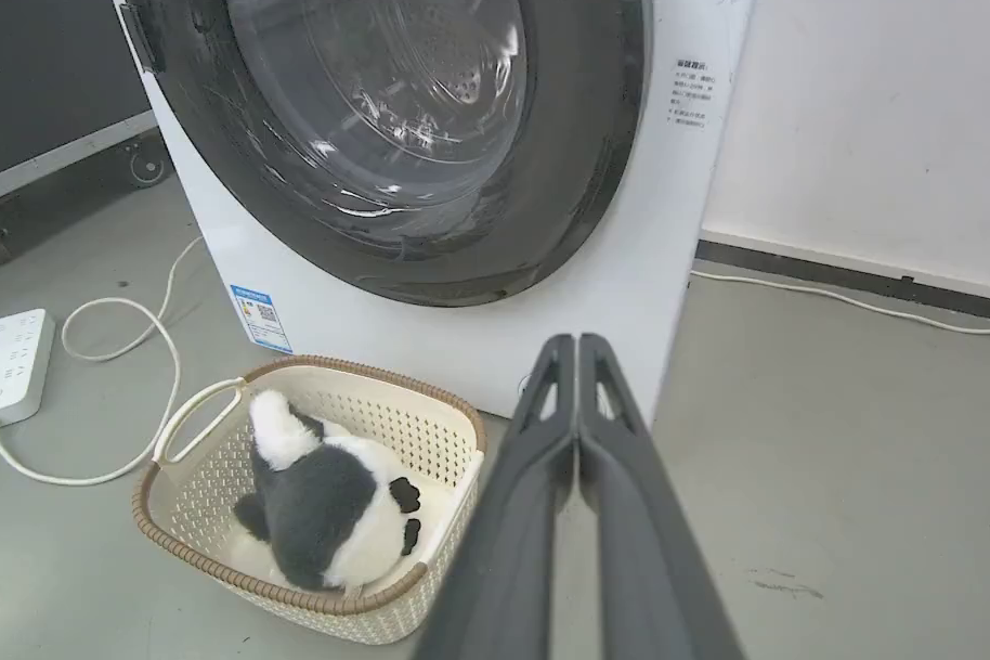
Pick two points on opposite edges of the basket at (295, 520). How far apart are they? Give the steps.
True size ~ 25.5 cm
Edge pixels: (260, 606), (359, 364)
Size in pixels = sqrt((359 - 260)**2 + (606 - 364)**2) = 261 px
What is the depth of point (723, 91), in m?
0.386
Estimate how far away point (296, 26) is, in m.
0.508
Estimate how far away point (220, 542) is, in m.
0.567
